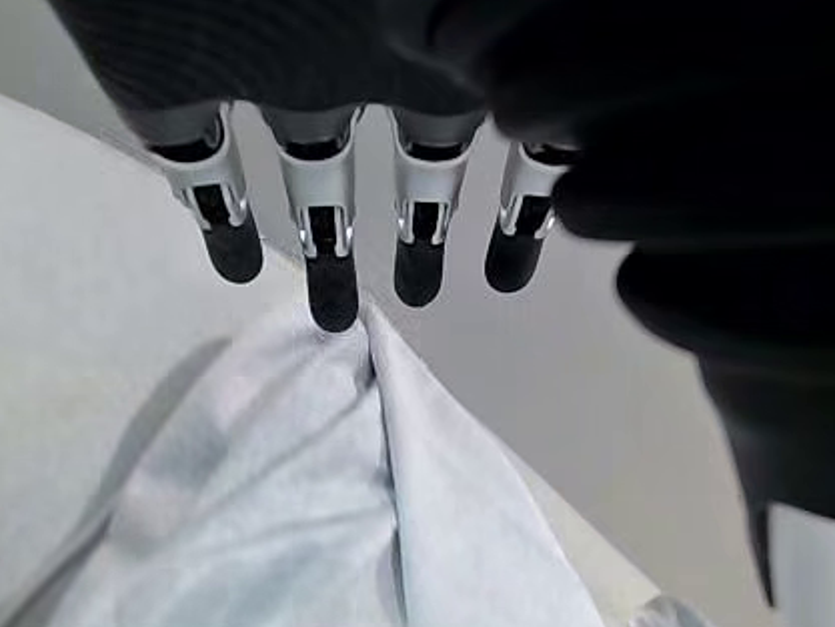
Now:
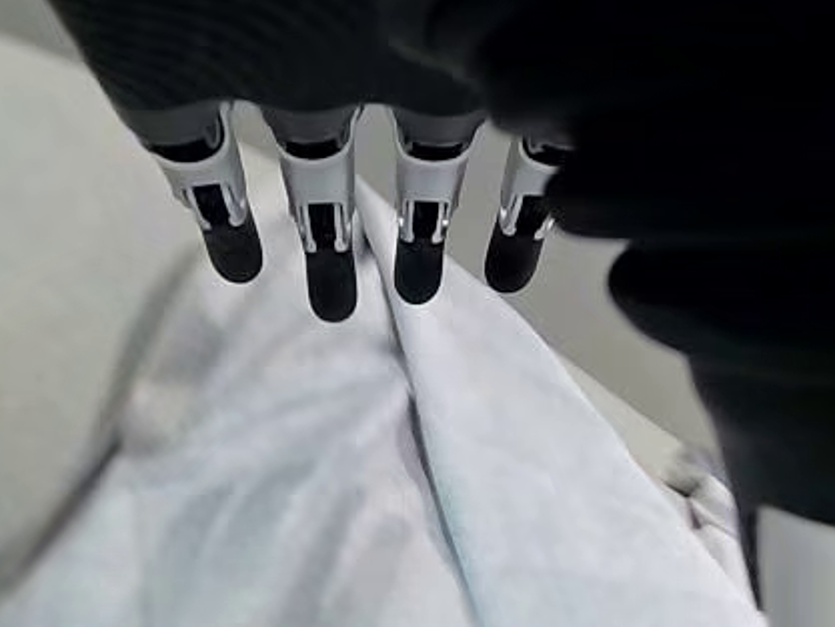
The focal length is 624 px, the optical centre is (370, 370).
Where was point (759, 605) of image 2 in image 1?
on the gripper
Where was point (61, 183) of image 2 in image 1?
[101, 289]
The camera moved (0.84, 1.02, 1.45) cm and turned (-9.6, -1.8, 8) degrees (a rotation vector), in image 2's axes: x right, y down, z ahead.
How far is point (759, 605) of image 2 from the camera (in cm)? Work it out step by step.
Same point in image 1: it moves with the camera, so can't triangulate
Estimated depth ≈ 7.1 cm
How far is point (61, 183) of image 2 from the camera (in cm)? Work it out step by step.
Same point in image 1: (101, 289)
Lens distortion: small
Corrected for the turn = (101, 289) rotated by (9.6, 1.8, -8) degrees = (100, 220)
Shift in x = 100 − 61 = 39 px
Pixels from centre = 100 − 370 = -270 px
Depth = (focal length × move right − pixels from centre × move ahead) / shift = (624 × 0.84 − (-270) × 1.45) / 39 = (524.16 − (-391.5)) / 39 = 915.66 / 39 = 23.5 cm
